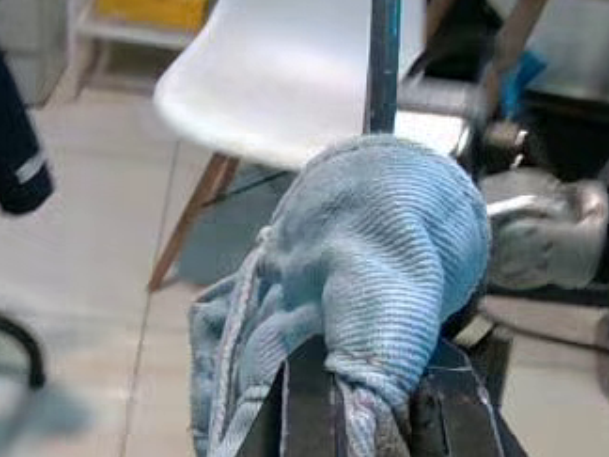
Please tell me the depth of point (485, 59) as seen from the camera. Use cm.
37.6 centimeters.
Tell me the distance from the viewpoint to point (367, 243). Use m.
0.094 meters.
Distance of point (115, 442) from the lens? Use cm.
113.5 centimeters.
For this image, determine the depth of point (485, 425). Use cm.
7.9 centimeters.
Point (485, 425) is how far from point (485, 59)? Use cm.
32.2 centimeters.
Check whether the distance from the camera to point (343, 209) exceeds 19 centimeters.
No.
